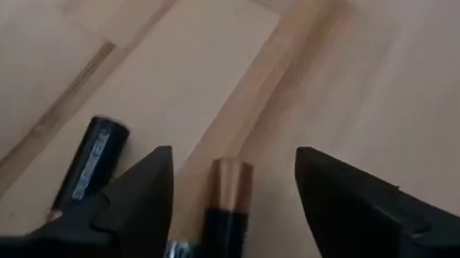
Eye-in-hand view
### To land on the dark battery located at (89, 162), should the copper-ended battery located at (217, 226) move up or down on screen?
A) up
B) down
A

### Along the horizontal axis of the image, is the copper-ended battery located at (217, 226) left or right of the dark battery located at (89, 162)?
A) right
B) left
A

